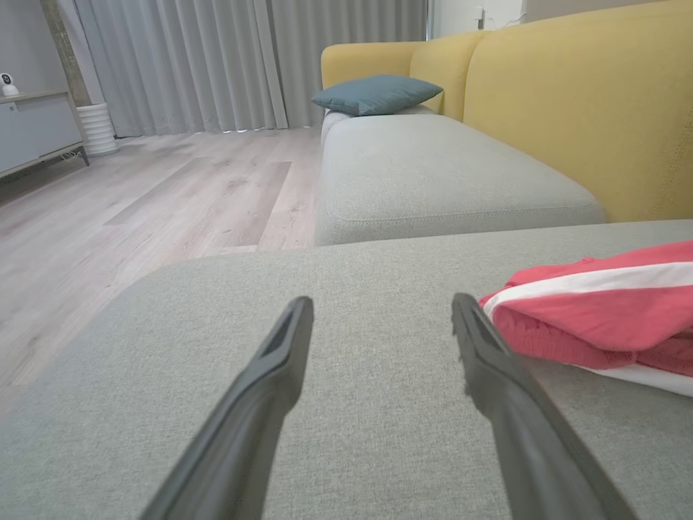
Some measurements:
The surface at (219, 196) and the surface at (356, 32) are 2.36 m apart.
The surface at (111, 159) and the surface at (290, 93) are 1.64 m apart.
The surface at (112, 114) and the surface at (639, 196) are 4.24 m apart.
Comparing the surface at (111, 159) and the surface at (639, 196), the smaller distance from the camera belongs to the surface at (639, 196).
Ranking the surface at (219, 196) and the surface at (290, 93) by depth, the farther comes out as the surface at (290, 93).
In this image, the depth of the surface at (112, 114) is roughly 3.56 m.
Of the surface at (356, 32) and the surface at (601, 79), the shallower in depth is the surface at (601, 79).
